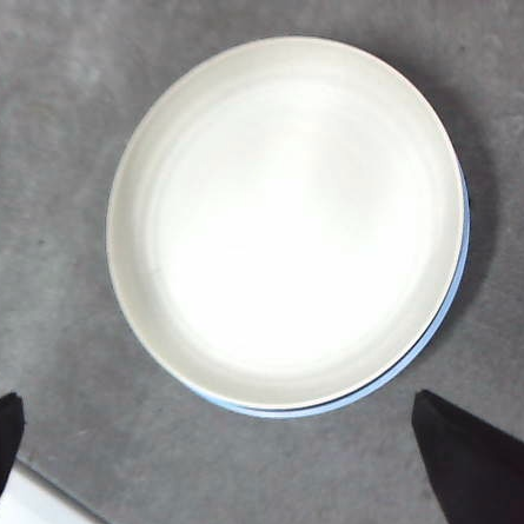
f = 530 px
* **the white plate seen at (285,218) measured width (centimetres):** 20.5
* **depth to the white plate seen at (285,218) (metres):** 0.319
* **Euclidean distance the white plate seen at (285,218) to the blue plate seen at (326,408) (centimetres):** 11.4
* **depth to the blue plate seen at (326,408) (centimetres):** 27.3
